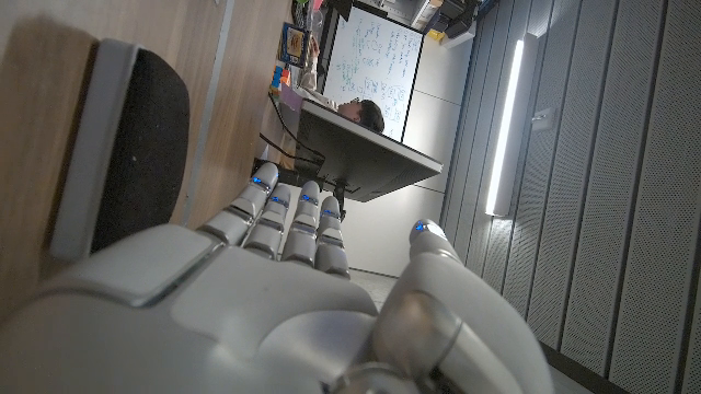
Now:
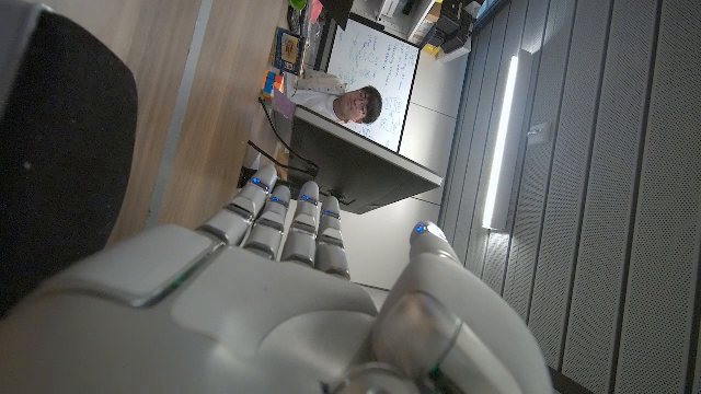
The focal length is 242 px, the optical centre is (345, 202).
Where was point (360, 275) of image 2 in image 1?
[369, 261]
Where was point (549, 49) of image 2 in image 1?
[556, 31]
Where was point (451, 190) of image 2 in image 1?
[455, 178]
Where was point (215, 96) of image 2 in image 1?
[233, 95]
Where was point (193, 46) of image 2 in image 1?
[218, 53]
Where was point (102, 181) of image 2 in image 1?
[171, 169]
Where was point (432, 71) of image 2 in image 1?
[436, 57]
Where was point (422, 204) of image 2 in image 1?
[426, 192]
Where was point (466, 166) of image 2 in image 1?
[470, 154]
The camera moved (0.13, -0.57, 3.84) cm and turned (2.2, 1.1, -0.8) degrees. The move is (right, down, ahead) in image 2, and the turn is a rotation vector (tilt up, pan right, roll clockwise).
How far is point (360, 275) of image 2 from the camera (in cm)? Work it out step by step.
Match in image 1: (369, 261)
Lens distortion: small
Corrected for the turn = (369, 261) rotated by (-2.2, -1.1, 0.8) degrees = (364, 271)
Disparity in x = 364 − 360 = 4 px, too small to triangulate
Estimated depth ≈ 231.4 cm
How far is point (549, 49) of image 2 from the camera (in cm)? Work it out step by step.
Match in image 1: (556, 31)
Lens distortion: small, but non-square pixels can throw off triangulation
Estimated depth ≈ 172.5 cm
